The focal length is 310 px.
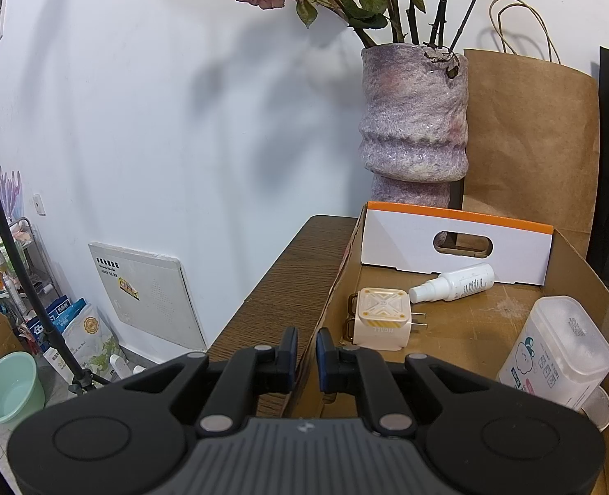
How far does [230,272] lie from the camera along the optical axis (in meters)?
0.66

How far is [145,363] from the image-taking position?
1.07m

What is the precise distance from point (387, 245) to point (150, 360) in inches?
43.75

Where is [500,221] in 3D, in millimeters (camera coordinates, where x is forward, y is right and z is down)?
(279, 209, -30)

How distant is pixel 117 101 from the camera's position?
1.801 ft

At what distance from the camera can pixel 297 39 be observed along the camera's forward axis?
39.2cm

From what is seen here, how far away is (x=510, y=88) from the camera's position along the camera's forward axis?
0.921 feet

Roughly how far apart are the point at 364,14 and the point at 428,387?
340mm

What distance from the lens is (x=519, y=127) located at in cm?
29.3

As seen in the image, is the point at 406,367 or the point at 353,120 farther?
the point at 353,120

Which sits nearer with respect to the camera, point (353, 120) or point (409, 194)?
point (409, 194)

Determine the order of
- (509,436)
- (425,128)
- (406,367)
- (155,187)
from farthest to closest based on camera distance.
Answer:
(155,187) → (425,128) → (406,367) → (509,436)

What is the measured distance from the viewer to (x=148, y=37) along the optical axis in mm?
453

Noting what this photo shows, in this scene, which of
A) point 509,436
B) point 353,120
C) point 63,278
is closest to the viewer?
point 509,436

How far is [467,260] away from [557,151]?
0.20 metres

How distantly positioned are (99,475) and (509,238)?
0.36 m

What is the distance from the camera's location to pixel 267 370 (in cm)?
9.0

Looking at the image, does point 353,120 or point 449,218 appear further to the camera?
point 353,120

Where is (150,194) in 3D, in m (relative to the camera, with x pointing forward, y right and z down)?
(0.637, -0.353, -0.124)

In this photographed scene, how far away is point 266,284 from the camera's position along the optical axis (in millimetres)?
319

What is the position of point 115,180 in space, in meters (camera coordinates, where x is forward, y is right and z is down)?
(0.659, -0.477, -0.174)

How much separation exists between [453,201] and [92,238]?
983 mm

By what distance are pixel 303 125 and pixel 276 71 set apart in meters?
0.10
